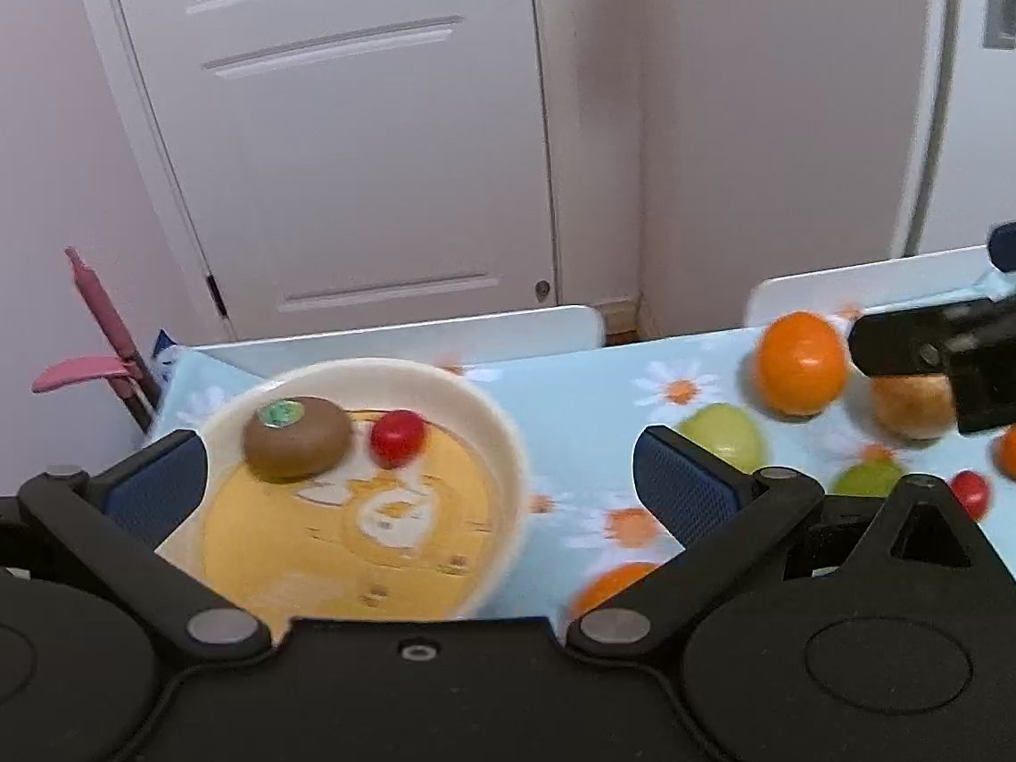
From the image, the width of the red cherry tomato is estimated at 3.1 cm.
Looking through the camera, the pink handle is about 52.3 cm away.
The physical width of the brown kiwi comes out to 6.3 cm.
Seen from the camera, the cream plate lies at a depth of 34.2 cm.
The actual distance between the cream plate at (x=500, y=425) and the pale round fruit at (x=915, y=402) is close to 23.4 cm.
